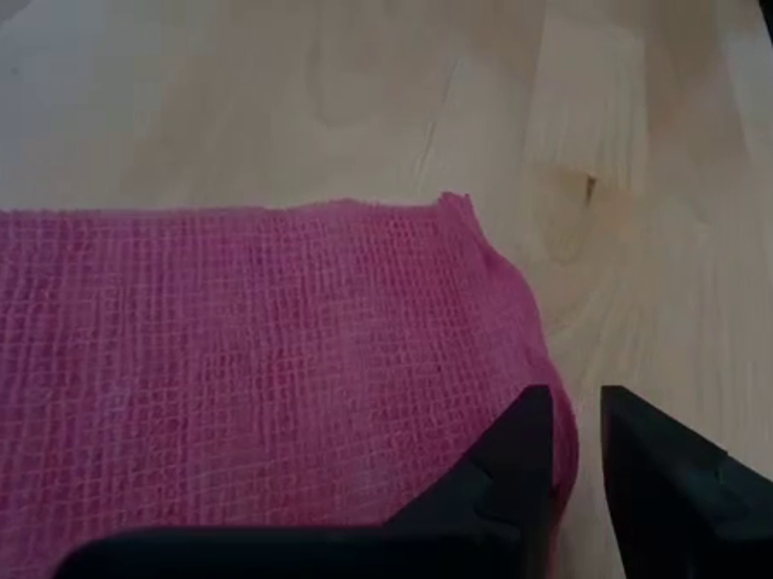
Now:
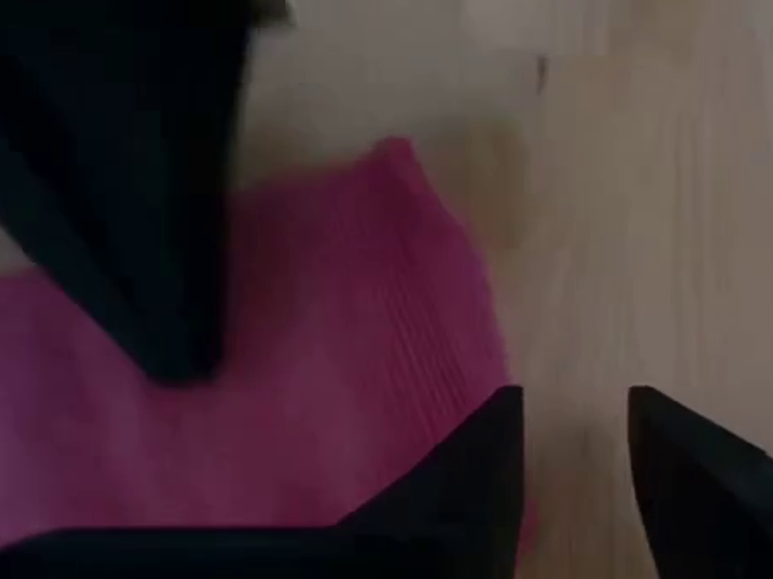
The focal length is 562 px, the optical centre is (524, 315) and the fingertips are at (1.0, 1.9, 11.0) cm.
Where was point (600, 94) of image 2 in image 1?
[636, 222]
